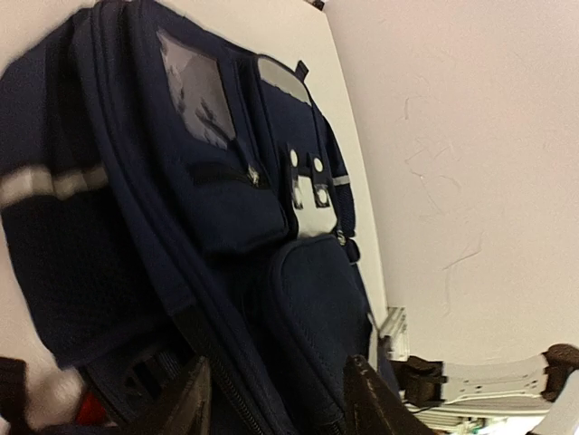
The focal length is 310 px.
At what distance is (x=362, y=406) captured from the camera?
0.253 ft

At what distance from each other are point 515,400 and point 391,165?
66.3 cm

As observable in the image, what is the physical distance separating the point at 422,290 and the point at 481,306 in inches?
5.81

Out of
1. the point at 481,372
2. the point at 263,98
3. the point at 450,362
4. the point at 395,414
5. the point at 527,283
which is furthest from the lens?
the point at 450,362

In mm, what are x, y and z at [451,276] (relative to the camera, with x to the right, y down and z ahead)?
(369, 141, 591)

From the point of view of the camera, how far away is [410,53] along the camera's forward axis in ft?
1.772

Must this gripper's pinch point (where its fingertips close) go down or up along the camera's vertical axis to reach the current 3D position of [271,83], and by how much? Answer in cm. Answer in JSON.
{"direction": "up", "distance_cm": 17.1}

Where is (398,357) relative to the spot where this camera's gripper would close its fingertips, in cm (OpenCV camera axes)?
(28.2, 30.0, 56.0)

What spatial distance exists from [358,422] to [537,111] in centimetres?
62.4

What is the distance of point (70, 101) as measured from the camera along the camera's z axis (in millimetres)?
145

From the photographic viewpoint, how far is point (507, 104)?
0.453 meters

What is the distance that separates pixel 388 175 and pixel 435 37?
312 millimetres

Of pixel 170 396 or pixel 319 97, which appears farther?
pixel 319 97

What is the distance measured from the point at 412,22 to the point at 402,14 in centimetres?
3.0

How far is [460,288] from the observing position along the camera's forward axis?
0.584 metres

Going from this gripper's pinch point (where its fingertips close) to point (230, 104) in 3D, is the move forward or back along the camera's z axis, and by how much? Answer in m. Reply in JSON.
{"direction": "forward", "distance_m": 0.136}

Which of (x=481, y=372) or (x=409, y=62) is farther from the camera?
(x=409, y=62)

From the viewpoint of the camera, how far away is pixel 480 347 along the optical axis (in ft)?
1.877

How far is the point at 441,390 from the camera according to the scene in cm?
42.4

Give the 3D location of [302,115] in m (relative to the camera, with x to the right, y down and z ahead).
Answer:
(0.022, -0.100, 0.310)

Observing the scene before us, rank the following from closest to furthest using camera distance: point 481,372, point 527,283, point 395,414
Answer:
point 395,414 < point 481,372 < point 527,283

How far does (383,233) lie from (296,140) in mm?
440

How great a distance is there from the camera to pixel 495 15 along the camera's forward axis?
416 mm

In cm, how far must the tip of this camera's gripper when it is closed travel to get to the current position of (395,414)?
4.4

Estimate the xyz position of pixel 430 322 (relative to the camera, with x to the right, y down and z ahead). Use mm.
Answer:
(350, 260, 639)

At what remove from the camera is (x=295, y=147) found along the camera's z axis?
28.8 cm

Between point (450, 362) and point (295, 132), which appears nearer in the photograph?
point (295, 132)
